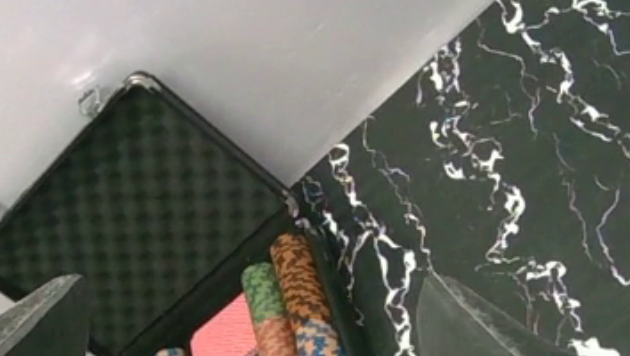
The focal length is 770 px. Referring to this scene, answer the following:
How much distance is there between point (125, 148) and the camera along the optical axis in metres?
0.729

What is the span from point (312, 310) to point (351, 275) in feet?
0.203

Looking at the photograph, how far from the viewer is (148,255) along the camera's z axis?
793mm

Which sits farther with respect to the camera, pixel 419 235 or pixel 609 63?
pixel 419 235

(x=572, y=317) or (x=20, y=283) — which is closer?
(x=572, y=317)

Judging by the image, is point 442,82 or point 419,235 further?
point 442,82

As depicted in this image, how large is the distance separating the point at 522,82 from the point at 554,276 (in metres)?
0.187

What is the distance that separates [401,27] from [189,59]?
208mm

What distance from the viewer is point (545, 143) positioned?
0.638m

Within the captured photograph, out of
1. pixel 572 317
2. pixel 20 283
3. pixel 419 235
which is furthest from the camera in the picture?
pixel 20 283

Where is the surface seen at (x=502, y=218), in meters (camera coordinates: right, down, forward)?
(0.150, 0.033, 0.635)

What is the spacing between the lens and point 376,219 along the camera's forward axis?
73.1 cm

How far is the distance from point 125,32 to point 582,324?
45.4cm

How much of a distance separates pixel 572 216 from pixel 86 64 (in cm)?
44.3

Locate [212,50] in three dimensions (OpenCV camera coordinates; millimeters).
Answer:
(-99, -120, 729)

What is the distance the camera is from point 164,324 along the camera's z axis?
825 mm

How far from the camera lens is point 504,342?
0.108 meters

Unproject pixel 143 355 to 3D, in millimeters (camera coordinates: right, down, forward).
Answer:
(-190, 195, 830)

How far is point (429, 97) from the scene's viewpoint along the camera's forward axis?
29.72 inches

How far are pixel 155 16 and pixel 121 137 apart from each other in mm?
119

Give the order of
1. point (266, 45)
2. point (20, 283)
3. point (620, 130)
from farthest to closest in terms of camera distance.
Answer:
1. point (20, 283)
2. point (266, 45)
3. point (620, 130)

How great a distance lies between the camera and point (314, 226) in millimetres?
788

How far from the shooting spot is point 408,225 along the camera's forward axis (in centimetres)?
70.2
